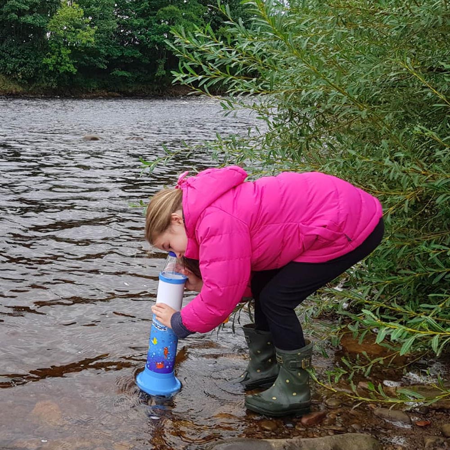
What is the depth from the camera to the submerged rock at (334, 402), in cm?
334.0
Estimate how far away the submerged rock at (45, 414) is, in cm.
319.7
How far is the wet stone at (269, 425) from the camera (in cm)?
316.0
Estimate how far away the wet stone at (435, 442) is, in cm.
290.2
